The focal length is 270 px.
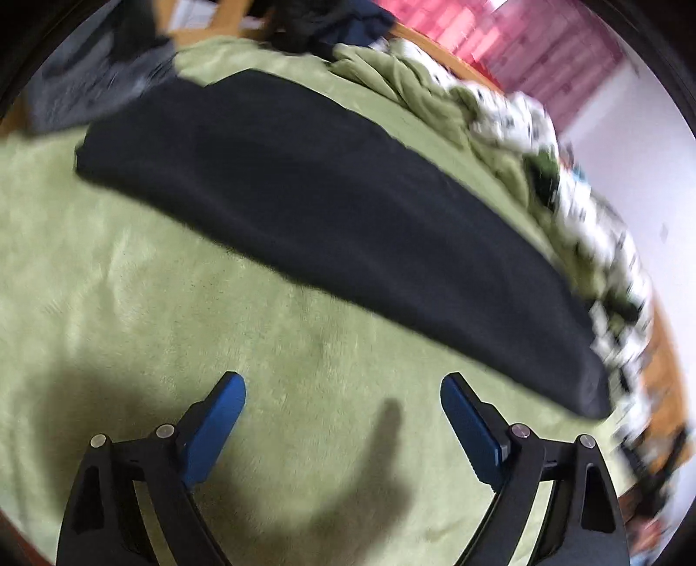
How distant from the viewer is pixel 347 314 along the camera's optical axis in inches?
5.83

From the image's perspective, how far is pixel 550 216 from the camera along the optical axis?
23.65 inches

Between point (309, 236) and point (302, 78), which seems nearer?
point (309, 236)

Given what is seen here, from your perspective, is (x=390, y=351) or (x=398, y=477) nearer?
(x=398, y=477)

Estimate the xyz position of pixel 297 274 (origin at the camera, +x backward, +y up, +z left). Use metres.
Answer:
(-0.143, 0.015, 0.025)

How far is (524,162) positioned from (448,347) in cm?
76.3

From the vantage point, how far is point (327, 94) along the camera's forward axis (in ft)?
1.183

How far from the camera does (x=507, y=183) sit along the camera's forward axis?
605 mm

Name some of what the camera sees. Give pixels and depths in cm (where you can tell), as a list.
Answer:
- black pants [305, 196]: 16.3 cm
- green bed blanket [109, 305]

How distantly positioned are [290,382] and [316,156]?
162mm

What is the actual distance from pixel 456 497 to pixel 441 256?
17.4cm

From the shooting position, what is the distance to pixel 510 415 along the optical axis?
0.178 m

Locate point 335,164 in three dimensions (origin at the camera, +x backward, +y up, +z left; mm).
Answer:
(-188, 107, 7)

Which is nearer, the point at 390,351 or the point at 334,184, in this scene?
the point at 390,351

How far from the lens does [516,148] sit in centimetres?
54.2

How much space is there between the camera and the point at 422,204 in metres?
0.217

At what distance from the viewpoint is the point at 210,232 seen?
0.128m

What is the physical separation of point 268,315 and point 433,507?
0.139 m
